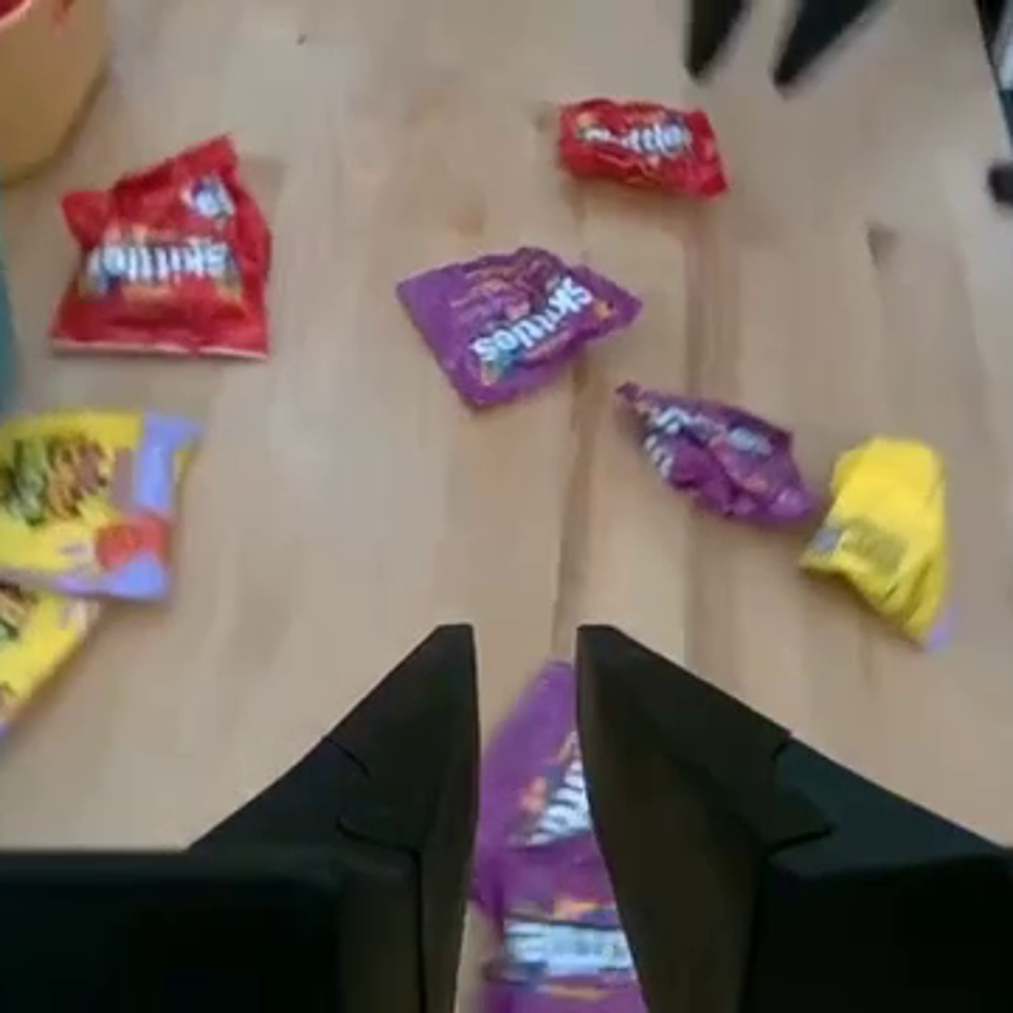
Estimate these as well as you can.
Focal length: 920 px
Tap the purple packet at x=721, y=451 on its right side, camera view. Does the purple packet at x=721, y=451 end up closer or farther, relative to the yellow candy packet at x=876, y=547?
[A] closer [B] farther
[B]
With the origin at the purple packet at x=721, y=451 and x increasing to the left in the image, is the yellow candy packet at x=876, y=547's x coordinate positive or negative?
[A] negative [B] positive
[A]
